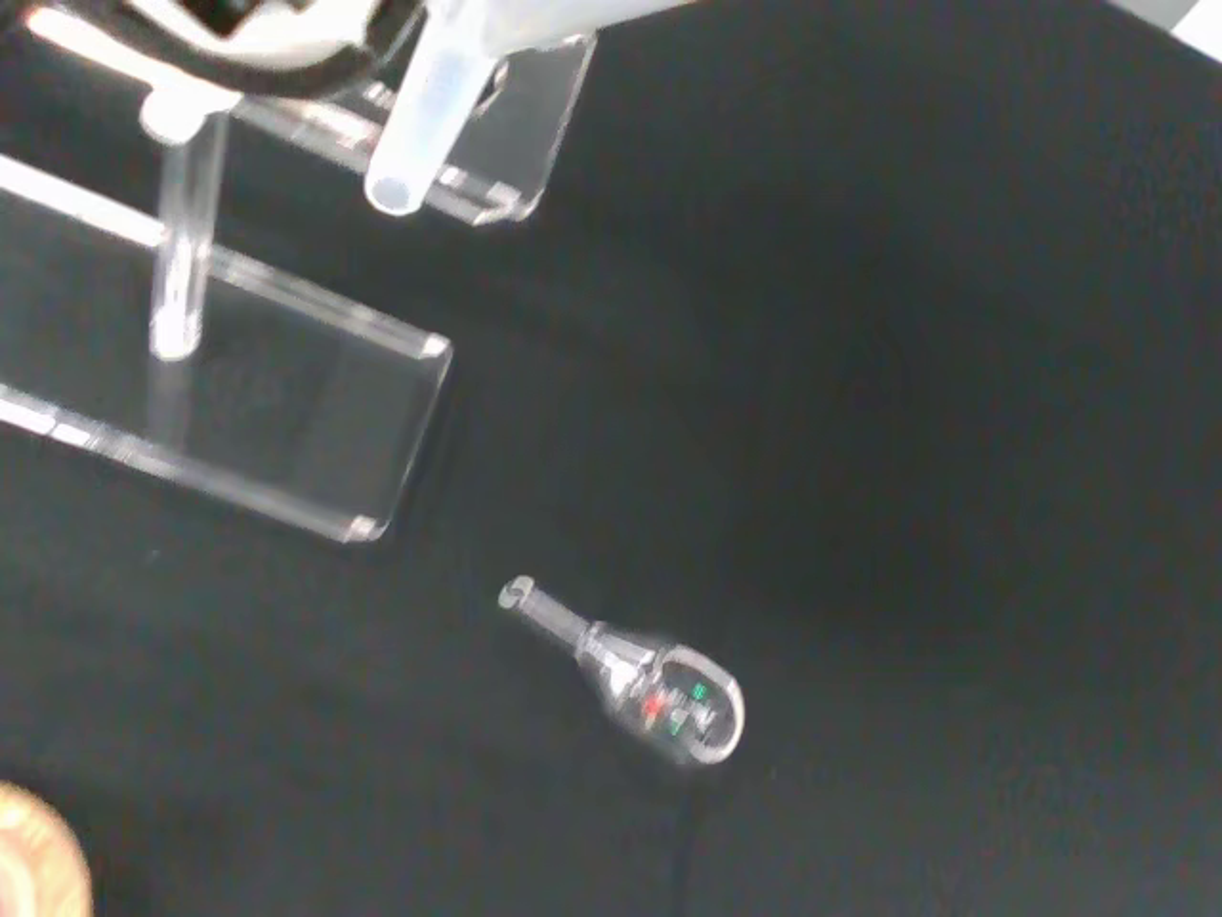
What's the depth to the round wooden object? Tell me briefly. 0.336 meters.
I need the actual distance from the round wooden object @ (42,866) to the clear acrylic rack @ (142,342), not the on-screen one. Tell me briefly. Around 0.199 meters.
